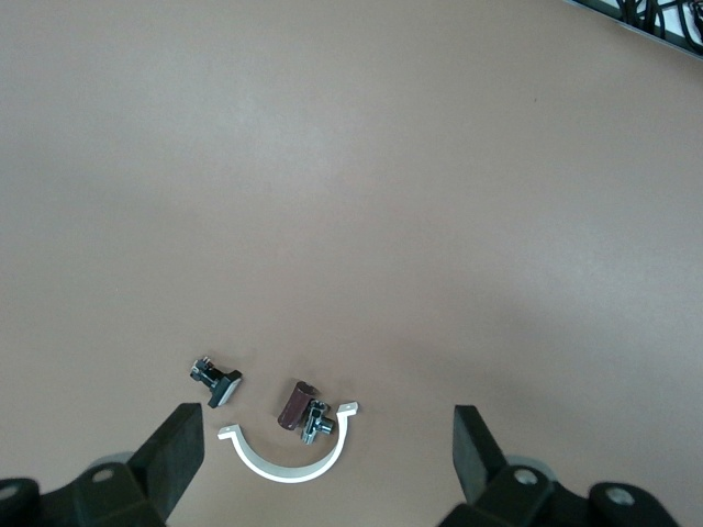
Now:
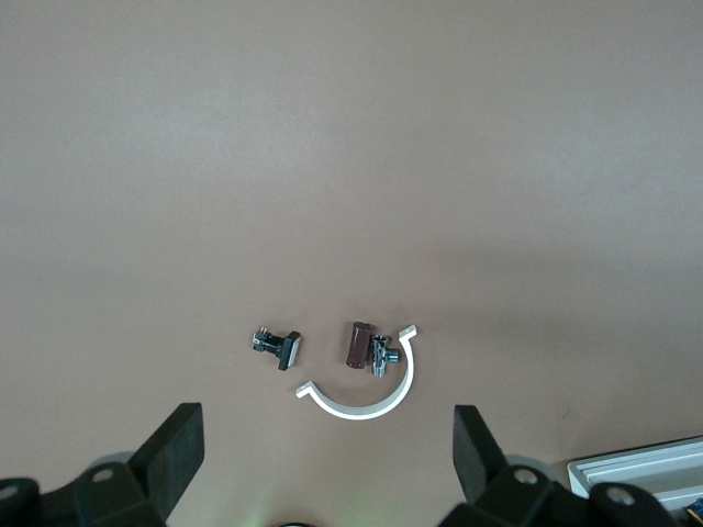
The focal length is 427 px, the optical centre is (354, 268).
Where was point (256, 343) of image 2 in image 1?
[194, 371]
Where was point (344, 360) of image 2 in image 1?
[277, 415]
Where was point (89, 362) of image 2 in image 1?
[20, 336]
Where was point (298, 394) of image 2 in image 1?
[219, 435]
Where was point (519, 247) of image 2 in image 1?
[484, 358]
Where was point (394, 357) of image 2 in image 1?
[327, 428]
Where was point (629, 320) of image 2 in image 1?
[573, 464]
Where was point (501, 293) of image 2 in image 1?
[453, 398]
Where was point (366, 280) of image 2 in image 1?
[323, 343]
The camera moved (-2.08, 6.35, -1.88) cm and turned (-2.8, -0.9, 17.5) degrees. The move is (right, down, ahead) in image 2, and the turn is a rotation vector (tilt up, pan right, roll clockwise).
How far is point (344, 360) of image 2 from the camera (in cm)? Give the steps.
In image 1: (277, 415)
Lens distortion: small
Corrected for the turn = (277, 415) rotated by (2.8, 0.9, -17.5) degrees = (329, 407)
Parallax in y = 407 - 360 = 47 px
Pixels from centre = 407 - 268 = 139 px
Depth = (focal length · move down - pixels from centre · move ahead) / parallax = (427 · 6.35 - 139 · (-1.88)) / 47 = (2711.45 - (-261.32)) / 47 = 2972.77 / 47 = 63.3 cm
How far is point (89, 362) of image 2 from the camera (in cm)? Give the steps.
In image 1: (20, 336)
Lens distortion: small
Corrected for the turn = (20, 336) rotated by (2.8, 0.9, -17.5) degrees = (66, 408)
Parallax in y = 408 - 362 = 46 px
Pixels from centre = 408 - 268 = 140 px
Depth = (focal length · move down - pixels from centre · move ahead) / parallax = (427 · 6.35 - 140 · (-1.88)) / 46 = (2711.45 - (-263.2)) / 46 = 2974.65 / 46 = 64.7 cm
